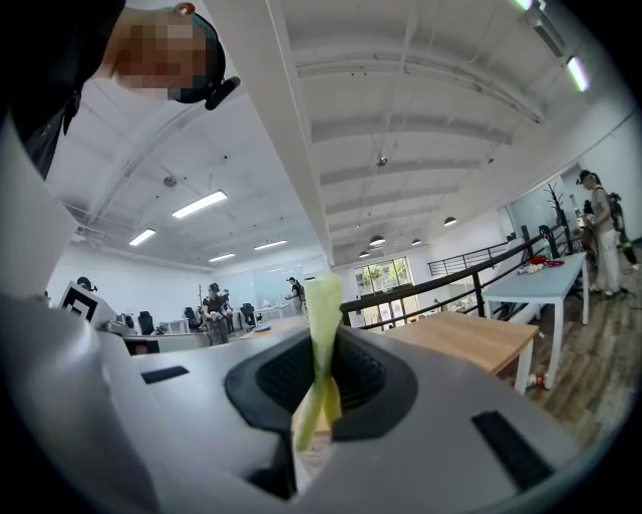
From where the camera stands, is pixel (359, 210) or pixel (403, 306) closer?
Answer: pixel (359, 210)
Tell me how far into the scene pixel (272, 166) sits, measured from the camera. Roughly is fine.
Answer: 9 feet
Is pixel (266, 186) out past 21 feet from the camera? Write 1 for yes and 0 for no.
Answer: 0
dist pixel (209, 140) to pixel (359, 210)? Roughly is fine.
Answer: 15 feet
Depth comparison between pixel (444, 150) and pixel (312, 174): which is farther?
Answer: pixel (444, 150)
